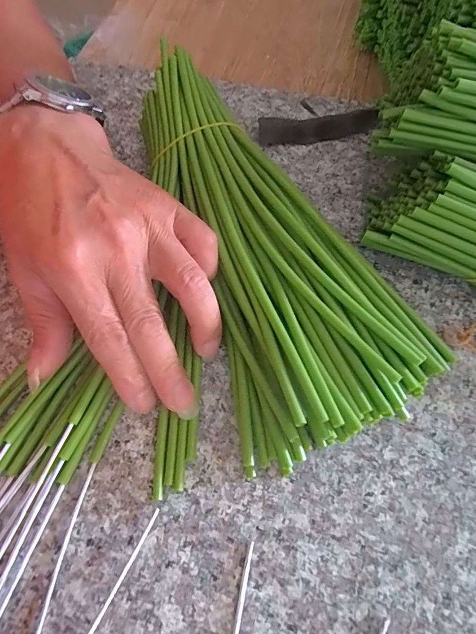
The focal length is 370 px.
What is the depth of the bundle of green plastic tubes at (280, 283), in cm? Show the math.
Opposite edges: (163, 41), (450, 365)
Physical size ≈ 26.1 cm
Size in pixels = sqrt((450 - 163)^2 + (365 - 41)^2) = 433 px
Distance = focal length * physical size / size in pixels = 370 * 26.1 / 433 = 22.3 cm
